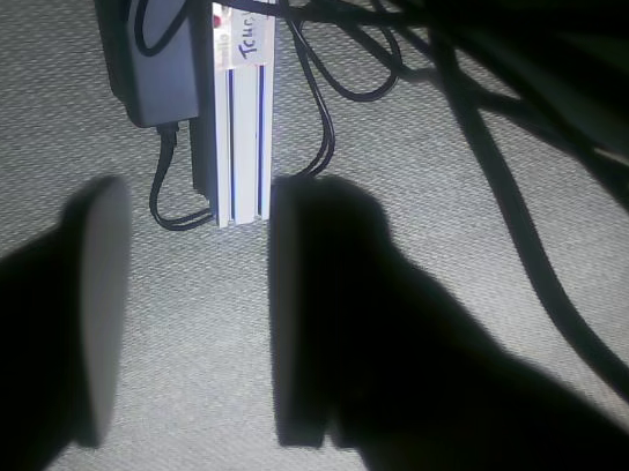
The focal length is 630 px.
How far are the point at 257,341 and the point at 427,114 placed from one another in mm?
362

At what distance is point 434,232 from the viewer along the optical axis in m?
0.84

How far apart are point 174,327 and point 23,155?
0.29 meters

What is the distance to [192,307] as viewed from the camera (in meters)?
0.78

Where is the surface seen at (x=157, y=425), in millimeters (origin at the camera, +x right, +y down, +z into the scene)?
(-229, 277, 885)

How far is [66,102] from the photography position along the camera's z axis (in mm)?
595

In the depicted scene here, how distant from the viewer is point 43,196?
643 mm

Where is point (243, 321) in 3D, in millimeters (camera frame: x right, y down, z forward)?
(-96, 114, 823)

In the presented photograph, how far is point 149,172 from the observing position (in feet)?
2.19

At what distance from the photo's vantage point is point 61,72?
579 mm

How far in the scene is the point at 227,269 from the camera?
764 millimetres

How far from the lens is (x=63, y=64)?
57.5 centimetres

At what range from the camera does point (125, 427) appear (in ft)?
2.85

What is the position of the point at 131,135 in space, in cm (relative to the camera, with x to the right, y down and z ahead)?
(-19.2, -10.4, 63.7)
